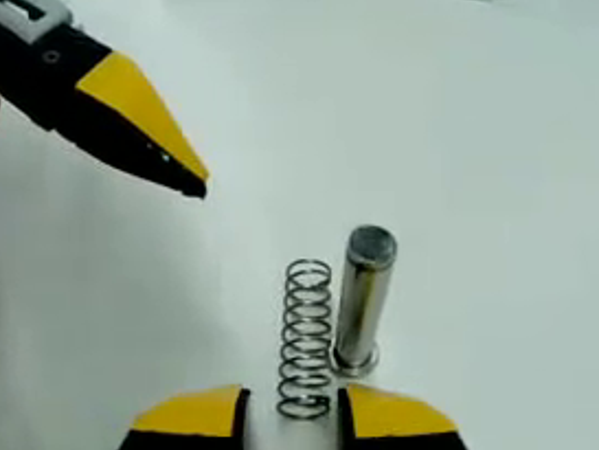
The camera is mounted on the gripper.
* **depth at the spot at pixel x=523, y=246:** 0.172 meters.
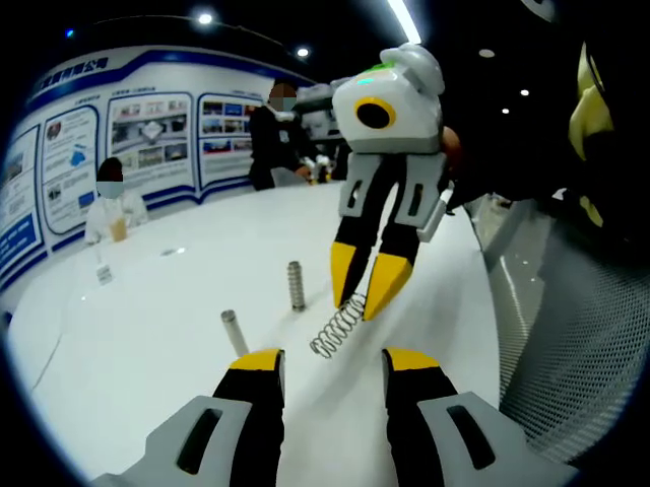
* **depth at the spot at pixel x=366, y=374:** 0.155 meters.
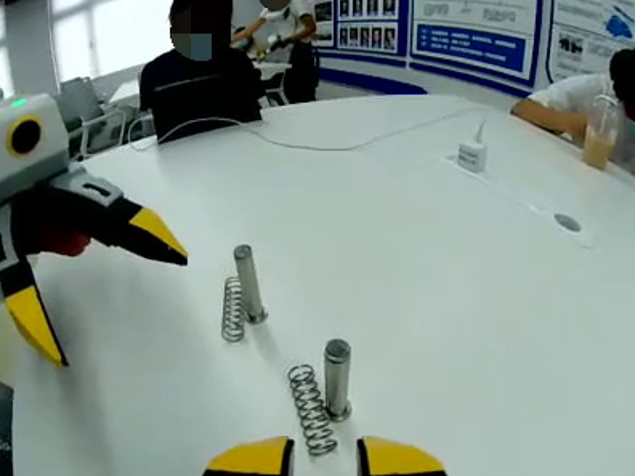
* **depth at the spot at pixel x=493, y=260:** 0.279 meters.
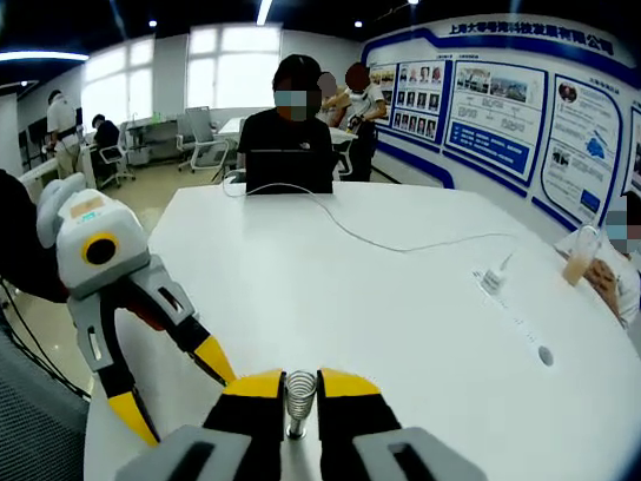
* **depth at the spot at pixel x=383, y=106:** 2.040 meters.
